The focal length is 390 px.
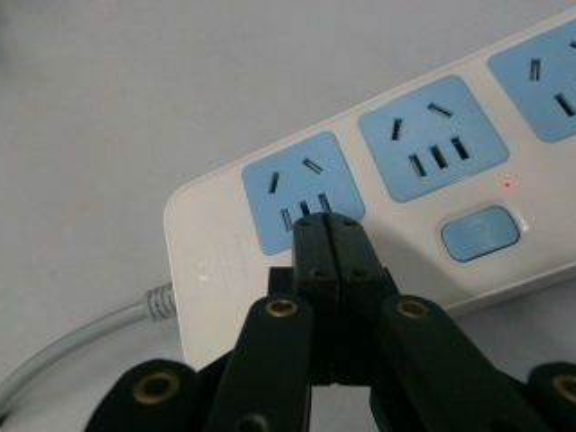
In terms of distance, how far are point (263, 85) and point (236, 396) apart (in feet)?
0.52

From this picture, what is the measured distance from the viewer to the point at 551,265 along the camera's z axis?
0.311ft

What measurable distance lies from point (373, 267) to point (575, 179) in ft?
0.21

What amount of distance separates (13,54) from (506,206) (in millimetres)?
324

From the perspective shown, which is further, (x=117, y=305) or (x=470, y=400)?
(x=117, y=305)

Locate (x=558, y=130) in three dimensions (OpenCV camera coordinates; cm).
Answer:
(7.2, -2.3, 10.4)

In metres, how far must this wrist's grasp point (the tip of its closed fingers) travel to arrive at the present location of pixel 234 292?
0.03

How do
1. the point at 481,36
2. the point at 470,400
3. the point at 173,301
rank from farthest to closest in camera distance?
the point at 481,36
the point at 173,301
the point at 470,400

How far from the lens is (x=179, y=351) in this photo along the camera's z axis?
149mm

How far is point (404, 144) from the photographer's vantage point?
117mm

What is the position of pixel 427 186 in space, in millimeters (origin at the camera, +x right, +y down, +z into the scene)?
(39, -8, 110)

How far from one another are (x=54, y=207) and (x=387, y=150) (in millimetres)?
174

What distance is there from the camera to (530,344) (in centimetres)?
11.4

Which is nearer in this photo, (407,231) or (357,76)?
(407,231)

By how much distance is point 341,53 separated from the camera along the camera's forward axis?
17.5cm

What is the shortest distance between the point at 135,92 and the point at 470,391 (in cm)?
21.4

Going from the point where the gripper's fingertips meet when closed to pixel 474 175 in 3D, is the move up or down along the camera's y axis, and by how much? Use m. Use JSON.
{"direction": "up", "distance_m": 0.018}

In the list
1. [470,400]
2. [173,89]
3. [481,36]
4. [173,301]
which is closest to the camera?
[470,400]

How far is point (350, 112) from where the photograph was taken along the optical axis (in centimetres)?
12.8

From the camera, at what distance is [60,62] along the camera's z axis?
250 millimetres

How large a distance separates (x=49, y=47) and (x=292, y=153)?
0.752ft

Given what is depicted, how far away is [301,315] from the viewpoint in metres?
0.07

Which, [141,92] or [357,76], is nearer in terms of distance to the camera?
[357,76]

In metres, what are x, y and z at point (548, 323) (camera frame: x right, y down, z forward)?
(0.076, 0.031, 0.115)

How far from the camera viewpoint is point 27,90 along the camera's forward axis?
0.25m

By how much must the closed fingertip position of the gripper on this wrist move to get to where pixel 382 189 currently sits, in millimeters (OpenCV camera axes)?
(20, -14, 1)

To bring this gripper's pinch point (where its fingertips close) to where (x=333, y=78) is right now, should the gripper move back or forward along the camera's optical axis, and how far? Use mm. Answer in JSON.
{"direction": "forward", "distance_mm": 59}
